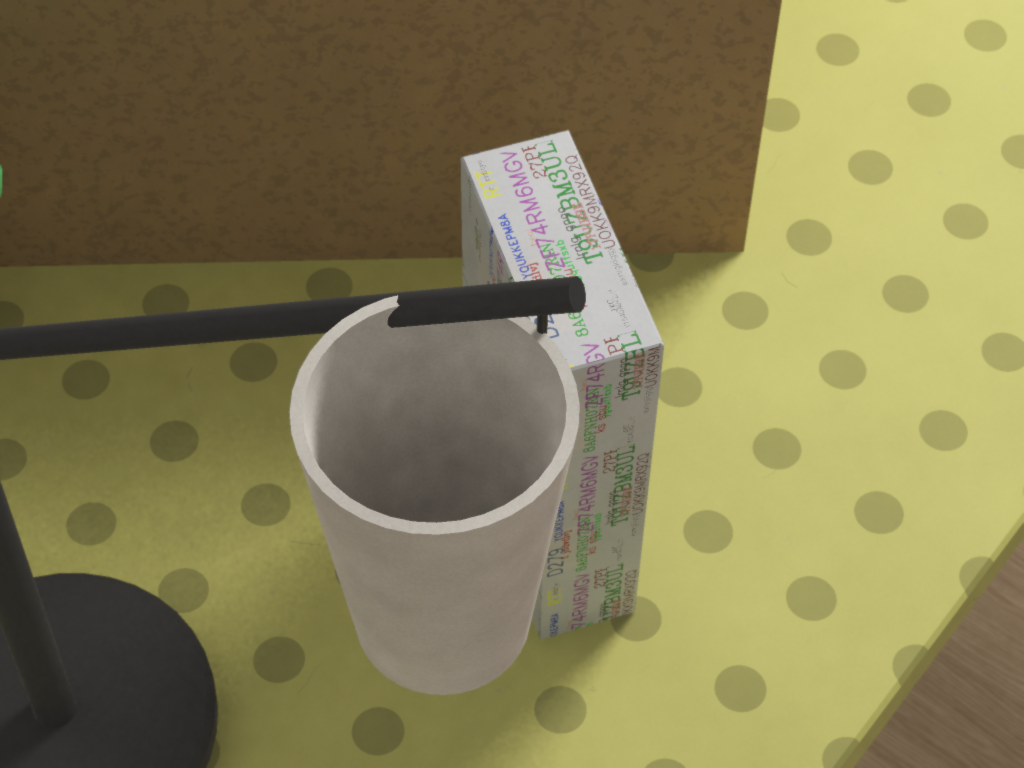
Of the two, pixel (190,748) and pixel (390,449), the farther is pixel (190,748).
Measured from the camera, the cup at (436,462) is 60 centimeters away.
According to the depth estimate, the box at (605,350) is 70 centimeters from the camera.
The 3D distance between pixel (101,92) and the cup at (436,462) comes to 31 centimeters.
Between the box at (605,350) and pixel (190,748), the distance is 22 centimeters.
